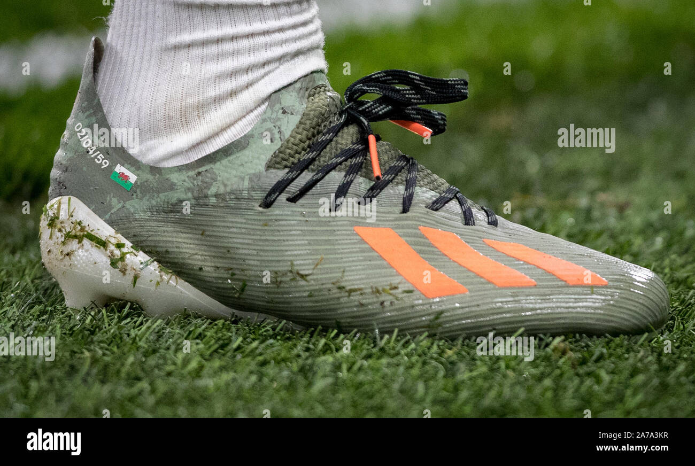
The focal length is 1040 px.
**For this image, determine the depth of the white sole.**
Maybe 48.1 cm.

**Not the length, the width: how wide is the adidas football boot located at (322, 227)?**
It's about 11.4 cm across.

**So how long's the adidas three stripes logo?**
Roughly 11.6 cm at its longest.

